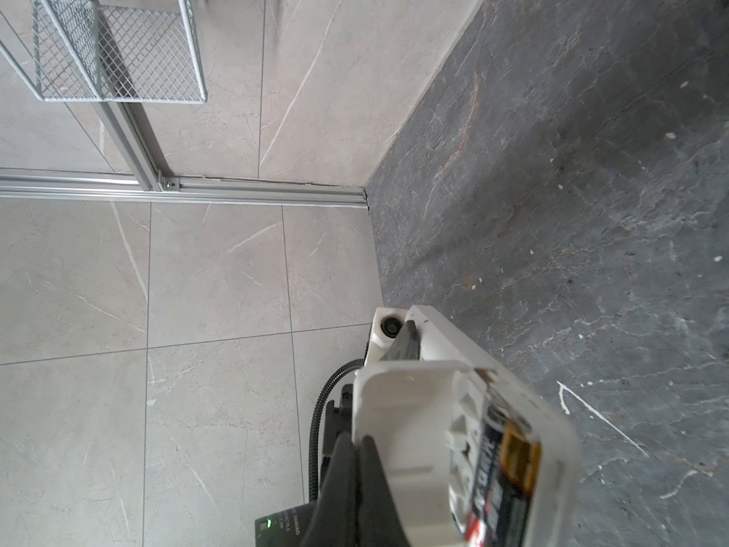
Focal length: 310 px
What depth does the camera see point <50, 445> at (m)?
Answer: 0.46 metres
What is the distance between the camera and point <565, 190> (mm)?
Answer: 258 millimetres
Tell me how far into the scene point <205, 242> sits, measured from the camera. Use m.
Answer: 0.61 metres
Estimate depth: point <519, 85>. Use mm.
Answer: 294 millimetres
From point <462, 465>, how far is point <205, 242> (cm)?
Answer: 63 centimetres
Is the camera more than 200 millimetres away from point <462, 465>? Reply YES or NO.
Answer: NO
